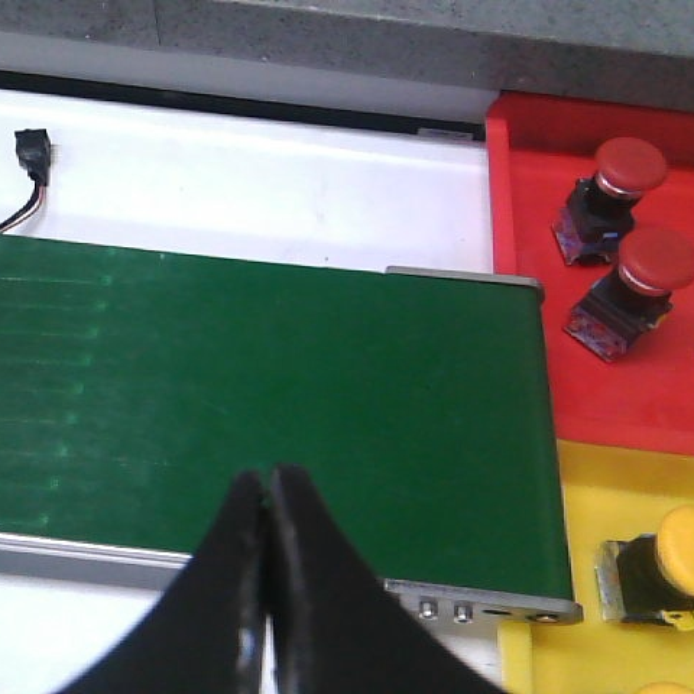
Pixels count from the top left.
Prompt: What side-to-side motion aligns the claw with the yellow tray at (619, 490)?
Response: Right: 7.0 inches

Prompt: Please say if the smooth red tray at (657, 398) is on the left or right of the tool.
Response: Right

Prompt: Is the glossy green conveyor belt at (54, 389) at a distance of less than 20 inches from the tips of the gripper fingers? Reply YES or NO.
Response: YES

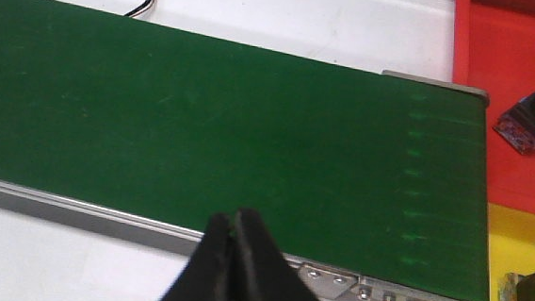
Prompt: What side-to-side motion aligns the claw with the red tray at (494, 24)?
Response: Right: 10.0 inches

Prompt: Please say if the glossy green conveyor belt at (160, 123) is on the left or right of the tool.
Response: Left

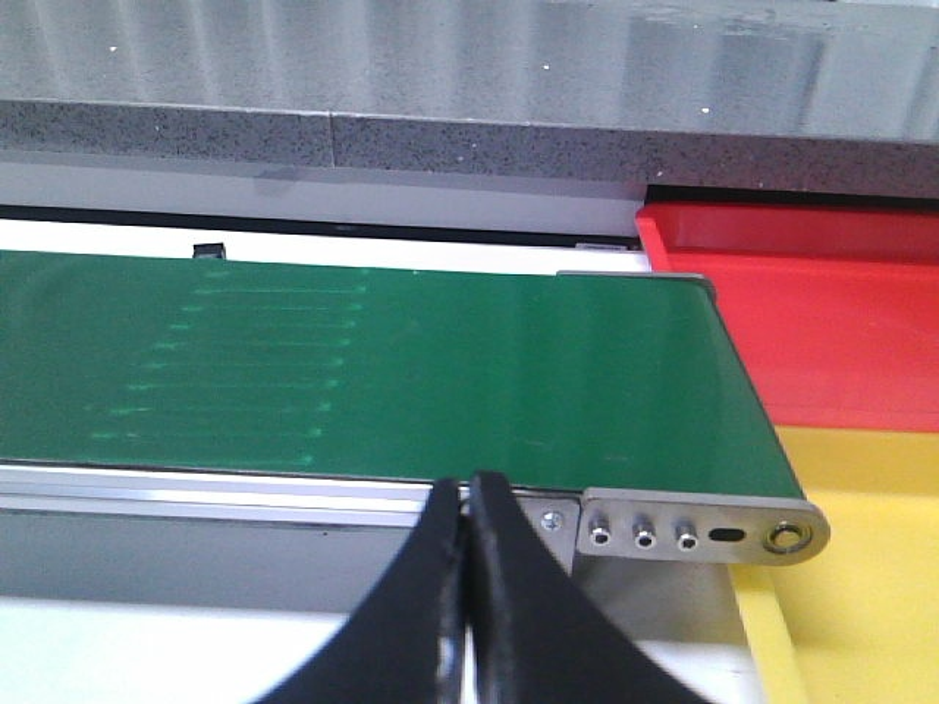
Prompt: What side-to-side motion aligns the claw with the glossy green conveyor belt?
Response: Right: 1.3 inches

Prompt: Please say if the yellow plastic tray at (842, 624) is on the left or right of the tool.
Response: Right

